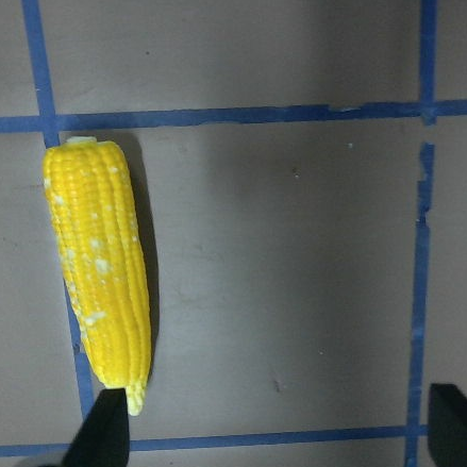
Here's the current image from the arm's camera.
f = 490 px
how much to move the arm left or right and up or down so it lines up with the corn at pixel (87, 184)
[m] 0.095 meters left and 0.065 meters up
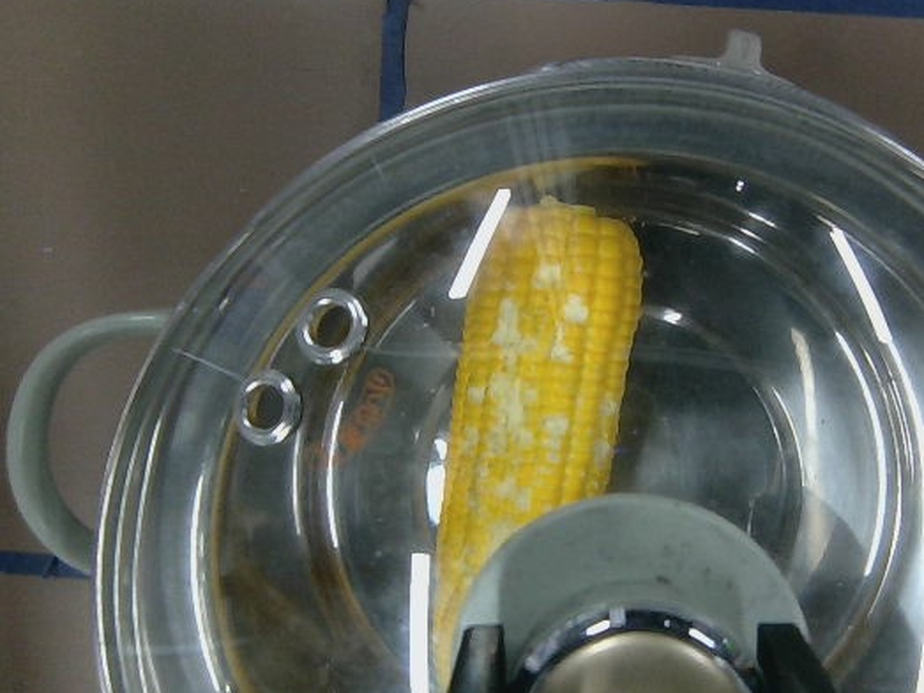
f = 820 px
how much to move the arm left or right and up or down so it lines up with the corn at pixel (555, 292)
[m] 0.016 meters left and 0.072 meters up
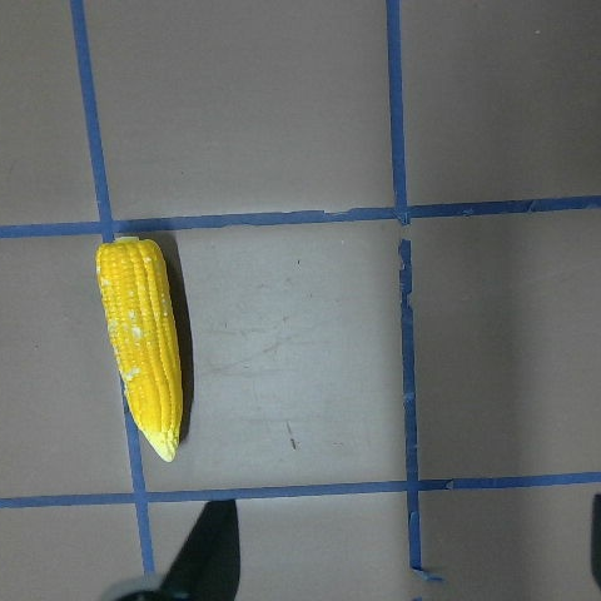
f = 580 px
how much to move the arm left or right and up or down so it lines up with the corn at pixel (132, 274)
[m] 0.188 meters left and 0.047 meters up
